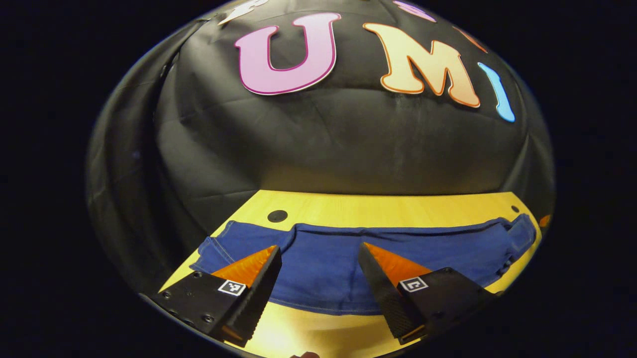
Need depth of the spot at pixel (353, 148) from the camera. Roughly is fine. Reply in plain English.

The camera is 0.38 metres from the spot at pixel (353, 148).

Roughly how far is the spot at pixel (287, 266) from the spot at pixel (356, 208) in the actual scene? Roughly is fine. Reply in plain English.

Roughly 0.24 metres.

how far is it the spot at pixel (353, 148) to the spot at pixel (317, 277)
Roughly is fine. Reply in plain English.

0.32 metres

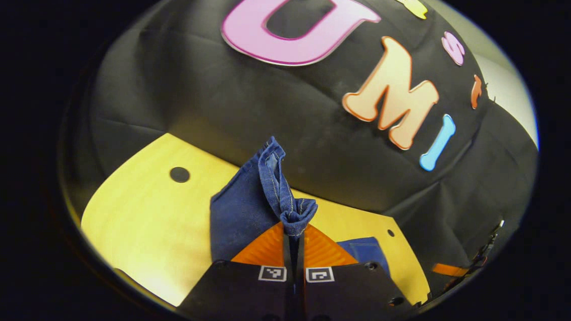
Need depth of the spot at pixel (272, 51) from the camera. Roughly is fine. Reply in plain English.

The camera is 0.29 metres from the spot at pixel (272, 51).

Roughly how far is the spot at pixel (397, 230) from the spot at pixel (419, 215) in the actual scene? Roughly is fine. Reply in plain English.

Roughly 0.15 metres.

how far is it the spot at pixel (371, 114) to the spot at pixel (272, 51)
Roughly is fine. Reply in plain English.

0.31 metres

